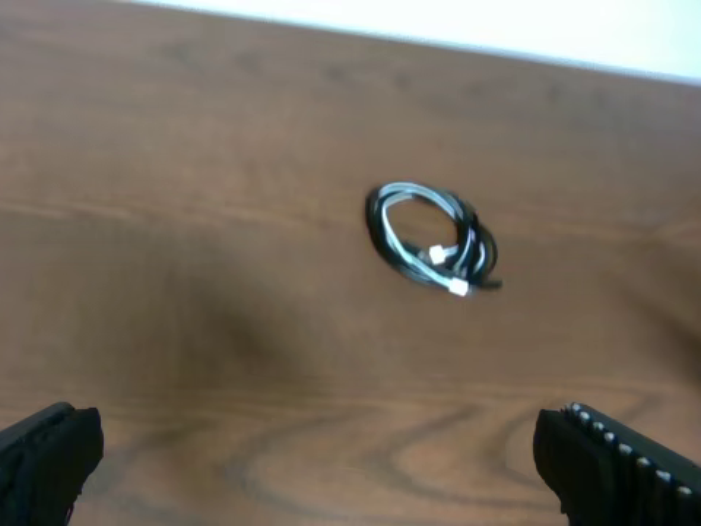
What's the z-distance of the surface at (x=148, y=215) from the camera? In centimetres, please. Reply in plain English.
The range from the camera to the surface at (x=148, y=215) is 42.1 cm.
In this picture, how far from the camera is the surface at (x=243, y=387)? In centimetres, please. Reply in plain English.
The surface at (x=243, y=387) sits 36.2 cm from the camera.
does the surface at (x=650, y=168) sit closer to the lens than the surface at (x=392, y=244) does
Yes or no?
no
